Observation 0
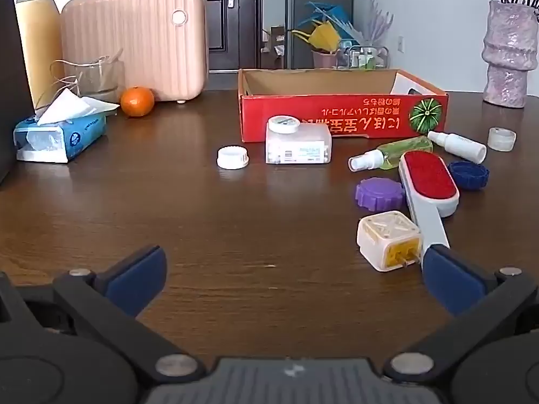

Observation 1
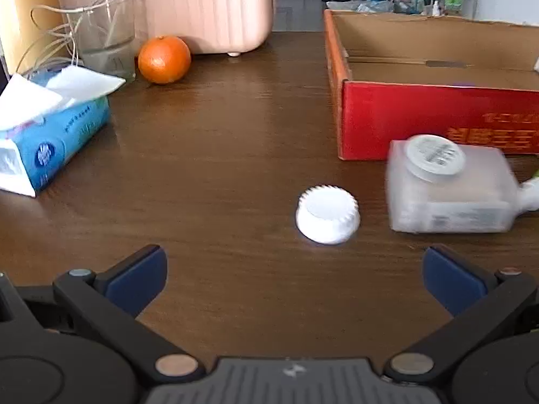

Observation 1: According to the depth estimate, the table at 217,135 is 36.7 cm from the camera.
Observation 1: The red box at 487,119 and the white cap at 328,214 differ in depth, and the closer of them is the white cap.
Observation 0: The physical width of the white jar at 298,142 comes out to 5.4 cm.
